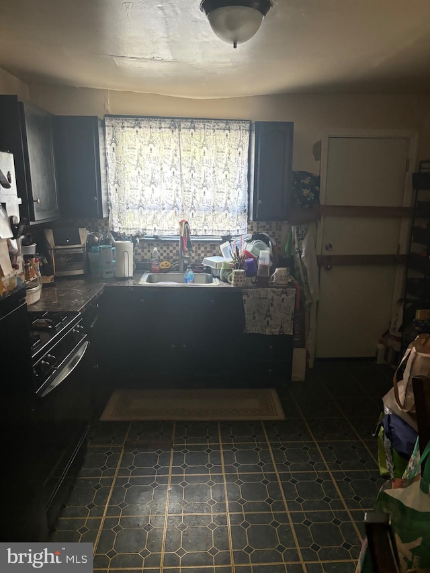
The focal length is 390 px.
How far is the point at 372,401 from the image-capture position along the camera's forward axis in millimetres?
3043

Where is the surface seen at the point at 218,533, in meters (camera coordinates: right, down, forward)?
(0.01, 1.16, 1.85)

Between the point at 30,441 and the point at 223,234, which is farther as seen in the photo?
the point at 223,234

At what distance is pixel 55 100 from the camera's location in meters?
3.21

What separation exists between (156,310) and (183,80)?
1.69m

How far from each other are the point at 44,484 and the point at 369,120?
11.5 ft

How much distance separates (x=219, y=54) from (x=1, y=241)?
174 centimetres

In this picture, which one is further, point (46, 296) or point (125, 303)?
point (125, 303)

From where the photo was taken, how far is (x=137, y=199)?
3383 mm

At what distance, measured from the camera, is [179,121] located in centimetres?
330

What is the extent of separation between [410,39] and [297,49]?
580 millimetres

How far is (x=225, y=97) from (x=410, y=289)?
7.68 feet

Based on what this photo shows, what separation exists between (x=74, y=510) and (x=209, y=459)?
79 centimetres

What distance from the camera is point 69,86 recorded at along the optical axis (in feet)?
10.4

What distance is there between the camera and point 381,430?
1.65m

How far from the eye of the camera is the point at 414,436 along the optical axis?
1.44 meters

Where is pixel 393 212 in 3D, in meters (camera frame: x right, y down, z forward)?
(1.59, -0.66, 3.50)

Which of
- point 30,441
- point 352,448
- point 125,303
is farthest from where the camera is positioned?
point 125,303

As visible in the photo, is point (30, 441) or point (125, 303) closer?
point (30, 441)

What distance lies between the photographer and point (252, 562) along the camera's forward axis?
170 centimetres

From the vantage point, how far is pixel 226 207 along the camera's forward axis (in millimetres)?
3432

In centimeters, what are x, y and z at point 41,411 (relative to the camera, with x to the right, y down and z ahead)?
(-73, 53, 166)

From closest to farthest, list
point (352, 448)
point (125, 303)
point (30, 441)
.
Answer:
point (30, 441)
point (352, 448)
point (125, 303)
